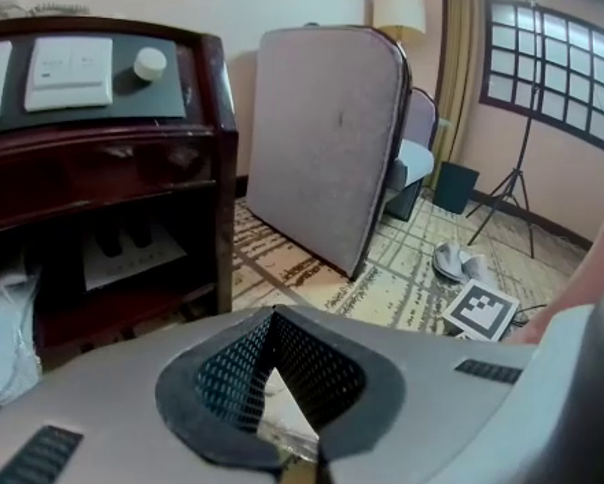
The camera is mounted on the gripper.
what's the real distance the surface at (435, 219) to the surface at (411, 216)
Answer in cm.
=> around 18.7 centimetres
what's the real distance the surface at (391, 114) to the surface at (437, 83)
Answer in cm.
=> around 178.0 centimetres
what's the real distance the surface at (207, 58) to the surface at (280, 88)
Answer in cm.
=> around 42.0 centimetres
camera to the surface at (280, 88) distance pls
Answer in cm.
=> around 53.0 centimetres
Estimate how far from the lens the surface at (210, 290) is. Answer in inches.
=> around 14.0 inches
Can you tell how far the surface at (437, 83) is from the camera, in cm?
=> around 135.8 centimetres
